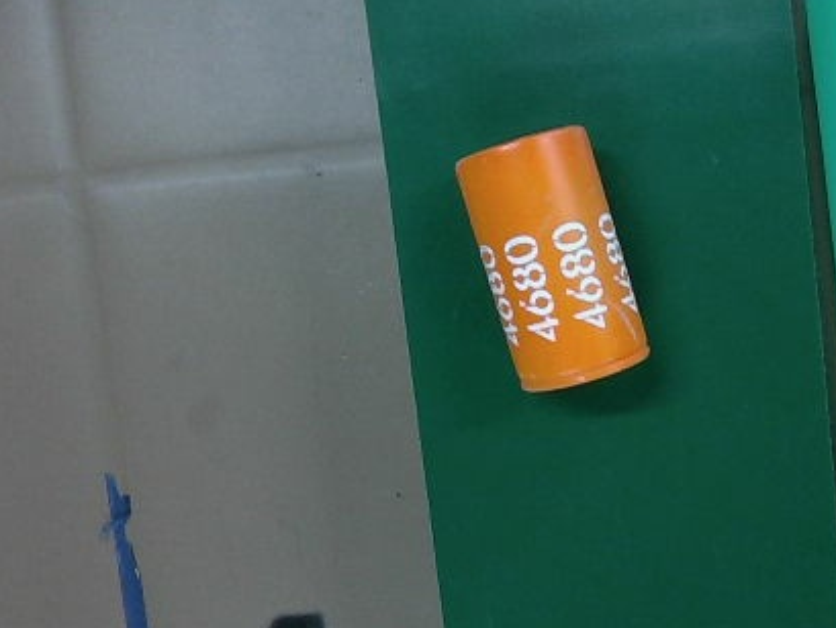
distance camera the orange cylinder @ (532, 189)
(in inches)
12.0 inches or so.
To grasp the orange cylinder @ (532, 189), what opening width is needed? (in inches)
About 1.8 inches.
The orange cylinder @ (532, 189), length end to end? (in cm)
It measures roughly 8.1 centimetres.
